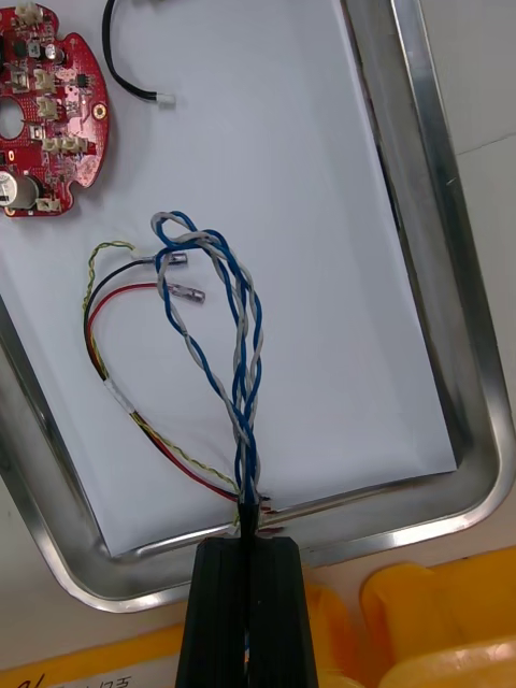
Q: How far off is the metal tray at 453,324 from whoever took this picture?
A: 20.3 cm
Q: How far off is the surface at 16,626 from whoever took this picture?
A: 28.6 cm
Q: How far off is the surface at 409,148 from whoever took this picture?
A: 18.8 cm
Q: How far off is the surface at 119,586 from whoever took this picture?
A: 24.3 cm
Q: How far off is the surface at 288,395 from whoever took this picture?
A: 23.5 cm
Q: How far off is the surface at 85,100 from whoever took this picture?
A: 19.1 cm
